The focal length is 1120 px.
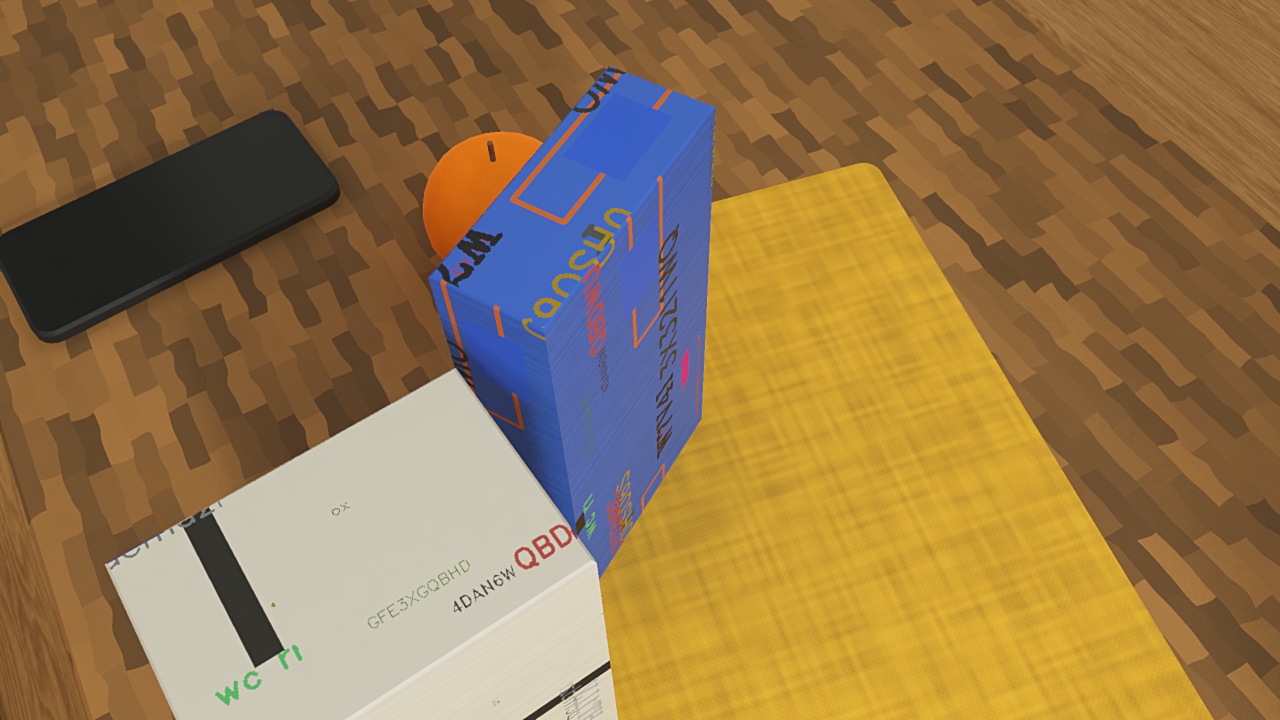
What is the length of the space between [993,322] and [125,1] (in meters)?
0.500

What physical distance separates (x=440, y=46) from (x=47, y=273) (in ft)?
0.745

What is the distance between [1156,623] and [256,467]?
35.9cm

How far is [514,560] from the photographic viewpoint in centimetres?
25.7

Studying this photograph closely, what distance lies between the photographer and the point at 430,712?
0.858 ft

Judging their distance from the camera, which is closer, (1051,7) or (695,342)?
(695,342)

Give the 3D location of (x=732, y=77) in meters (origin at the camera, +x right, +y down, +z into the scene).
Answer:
(0.048, -0.147, 0.586)

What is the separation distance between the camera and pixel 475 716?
0.924 ft

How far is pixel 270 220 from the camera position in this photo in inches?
20.78

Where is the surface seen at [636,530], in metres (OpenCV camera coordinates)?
(-0.001, 0.068, 0.445)

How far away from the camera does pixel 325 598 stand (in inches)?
9.95

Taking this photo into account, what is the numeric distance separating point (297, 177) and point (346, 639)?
1.135ft

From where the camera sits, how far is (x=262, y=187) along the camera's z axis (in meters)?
0.539

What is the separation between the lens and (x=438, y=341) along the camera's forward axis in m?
0.498

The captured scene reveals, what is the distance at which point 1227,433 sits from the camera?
1.521 ft

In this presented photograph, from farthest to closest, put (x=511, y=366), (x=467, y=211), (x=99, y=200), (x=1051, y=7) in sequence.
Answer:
(x=1051, y=7)
(x=99, y=200)
(x=467, y=211)
(x=511, y=366)

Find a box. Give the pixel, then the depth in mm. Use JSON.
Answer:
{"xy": [593, 302], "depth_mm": 302}

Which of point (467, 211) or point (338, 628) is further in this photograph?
point (467, 211)
